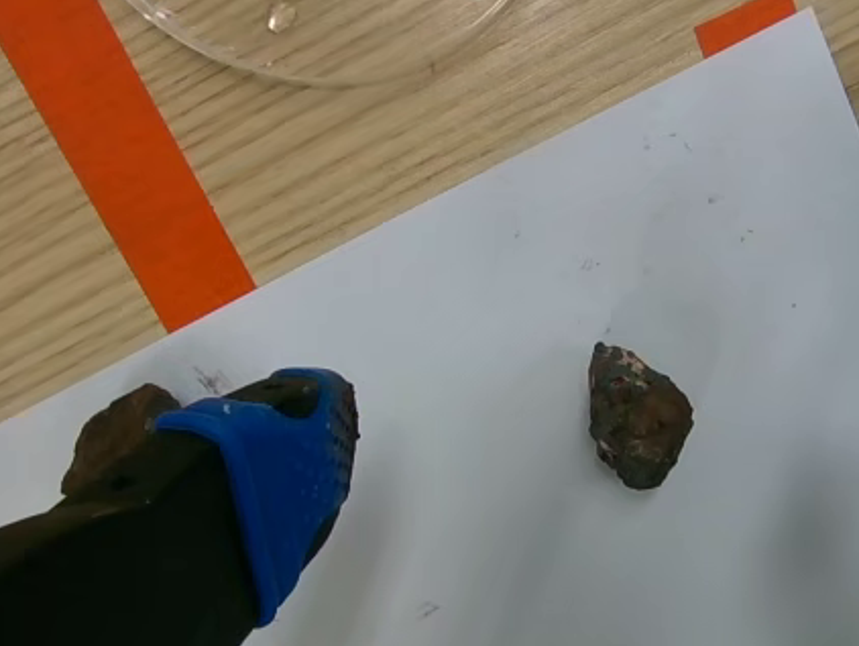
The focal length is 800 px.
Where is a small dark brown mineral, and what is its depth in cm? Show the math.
Pixel: (642, 416)
Edge pixels: (591, 392), (678, 452)
Apparent size = sqrt((678 - 591)**2 + (452 - 392)**2) = 106 px
Physical size ~ 1.9 cm
Depth = focal length * physical size / apparent size = 800 * 1.9 / 106 = 14.3 cm
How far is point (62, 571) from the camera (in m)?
0.068
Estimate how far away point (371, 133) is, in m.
0.150
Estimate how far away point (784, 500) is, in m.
0.167
